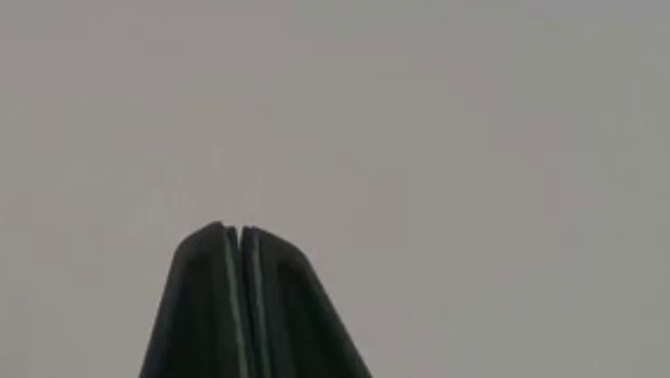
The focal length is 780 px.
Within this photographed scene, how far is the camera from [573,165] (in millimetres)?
448

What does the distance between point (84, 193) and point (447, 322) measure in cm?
18.9

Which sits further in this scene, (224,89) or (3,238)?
(224,89)

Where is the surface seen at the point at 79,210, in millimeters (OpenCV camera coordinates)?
(-129, 10, 378)

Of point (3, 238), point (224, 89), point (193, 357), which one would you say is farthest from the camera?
point (224, 89)

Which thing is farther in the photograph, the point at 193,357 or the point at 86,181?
the point at 86,181

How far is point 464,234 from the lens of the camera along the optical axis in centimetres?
40.1

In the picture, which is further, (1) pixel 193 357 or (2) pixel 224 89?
(2) pixel 224 89

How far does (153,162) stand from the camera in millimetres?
411

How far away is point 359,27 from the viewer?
524 mm

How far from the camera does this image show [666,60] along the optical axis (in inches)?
20.85

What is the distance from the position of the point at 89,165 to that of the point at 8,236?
6.3 centimetres

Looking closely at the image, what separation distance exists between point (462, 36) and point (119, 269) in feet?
0.92

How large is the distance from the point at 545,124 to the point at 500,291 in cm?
13.1

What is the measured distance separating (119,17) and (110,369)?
27.4 cm

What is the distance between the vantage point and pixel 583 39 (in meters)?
0.54

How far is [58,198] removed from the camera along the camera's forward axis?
1.256 ft

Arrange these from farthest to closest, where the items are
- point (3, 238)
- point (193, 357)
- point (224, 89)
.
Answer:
point (224, 89) → point (3, 238) → point (193, 357)

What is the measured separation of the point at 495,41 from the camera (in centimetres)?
52.6

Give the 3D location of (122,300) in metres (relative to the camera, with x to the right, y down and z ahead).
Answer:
(-0.097, 0.050, 0.341)

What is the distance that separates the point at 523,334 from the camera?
36.1 centimetres

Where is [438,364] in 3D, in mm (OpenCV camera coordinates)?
(43, 76, 342)

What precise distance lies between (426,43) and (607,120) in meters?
0.11
